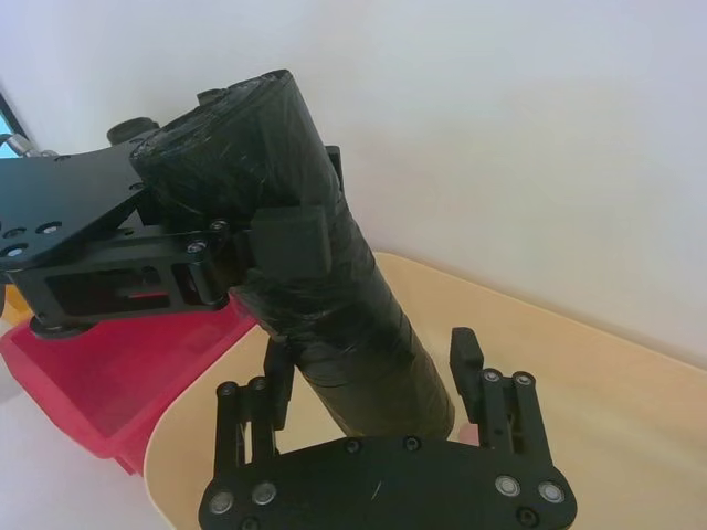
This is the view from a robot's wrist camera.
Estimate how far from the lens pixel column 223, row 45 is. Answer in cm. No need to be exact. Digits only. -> 38
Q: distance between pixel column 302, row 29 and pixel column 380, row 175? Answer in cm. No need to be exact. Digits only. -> 12
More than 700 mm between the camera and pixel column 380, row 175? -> No
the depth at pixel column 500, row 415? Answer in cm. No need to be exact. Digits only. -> 14
